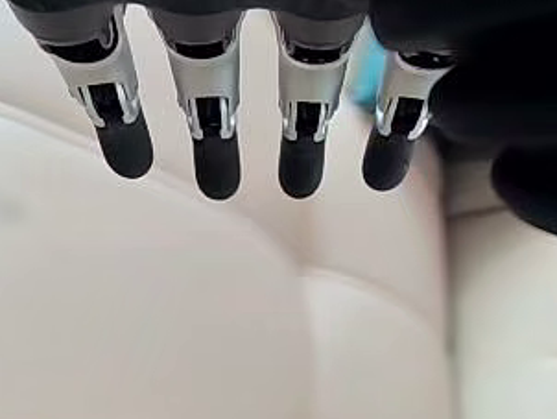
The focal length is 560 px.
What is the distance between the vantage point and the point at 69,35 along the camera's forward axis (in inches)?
4.30

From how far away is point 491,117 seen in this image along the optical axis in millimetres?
65

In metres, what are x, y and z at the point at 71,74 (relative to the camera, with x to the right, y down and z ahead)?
(-0.046, -0.030, 0.134)

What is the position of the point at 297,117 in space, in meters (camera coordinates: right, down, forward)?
(0.006, -0.025, 0.159)

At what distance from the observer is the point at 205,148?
0.180m

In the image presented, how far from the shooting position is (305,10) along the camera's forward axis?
0.092 m

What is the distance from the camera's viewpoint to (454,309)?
0.765m

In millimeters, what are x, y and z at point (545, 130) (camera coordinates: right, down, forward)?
(30, -9, 61)

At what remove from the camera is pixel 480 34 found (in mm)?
62

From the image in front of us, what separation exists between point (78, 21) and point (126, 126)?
0.055 meters

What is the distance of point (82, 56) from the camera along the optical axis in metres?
0.124

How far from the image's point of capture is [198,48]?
0.447ft

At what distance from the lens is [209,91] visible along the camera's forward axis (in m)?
0.157

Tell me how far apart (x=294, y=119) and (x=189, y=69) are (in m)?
0.032
